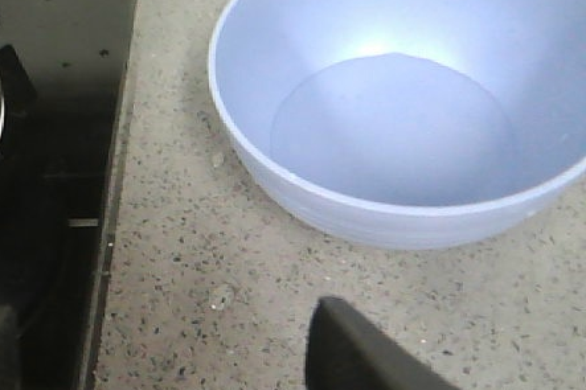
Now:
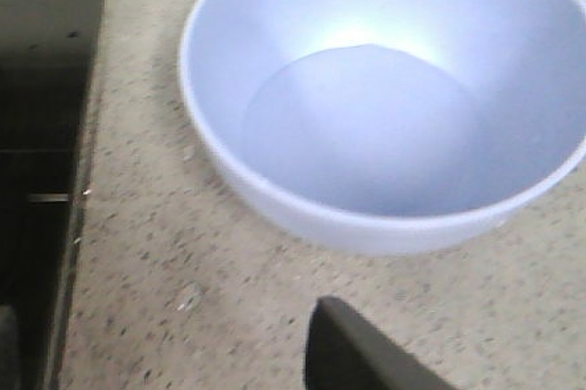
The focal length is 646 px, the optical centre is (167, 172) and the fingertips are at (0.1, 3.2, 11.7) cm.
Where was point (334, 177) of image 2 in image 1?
[362, 175]
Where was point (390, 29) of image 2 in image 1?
[413, 38]
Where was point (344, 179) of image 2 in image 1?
[372, 176]
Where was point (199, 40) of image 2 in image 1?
[224, 49]
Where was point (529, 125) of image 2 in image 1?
[556, 124]
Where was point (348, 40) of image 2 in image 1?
[372, 49]
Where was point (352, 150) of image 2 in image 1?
[380, 151]
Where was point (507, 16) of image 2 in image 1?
[528, 21]
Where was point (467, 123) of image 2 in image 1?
[493, 123]
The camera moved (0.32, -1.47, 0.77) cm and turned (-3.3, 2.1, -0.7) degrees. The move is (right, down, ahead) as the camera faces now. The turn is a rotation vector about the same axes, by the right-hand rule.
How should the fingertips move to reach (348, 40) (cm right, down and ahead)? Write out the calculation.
Match in image 1: (372, 49)
Lens distortion: small
Without the rotation = (372, 49) rotated by (3.3, -2.1, 0.7) degrees = (350, 14)
Shift in y = 14 - 40 = -26 px
Pixels from centre = 14 - 172 = -158 px
Depth = (focal length * move down - pixels from centre * move ahead) / shift = (646 * (-1.47) - (-158) * 0.77) / (-26) = (-949.62 - (-121.66)) / (-26) = -827.96 / (-26) = 31.8 cm
Right of the camera = (x - centre x) * depth / focal length = (348 - 167) * 31.8 / 646 = 8.9 cm
Down from the camera = (y - centre y) * depth / focal length = (40 - 172) * 31.8 / 646 = -6.5 cm
Offset = (right, down, depth) - fingertips = (8.9, -6.5, 31.8) - (0.1, 3.2, 11.7) = (8.8, -9.7, 20.1) cm
Would closing now pinch that exact spot? no
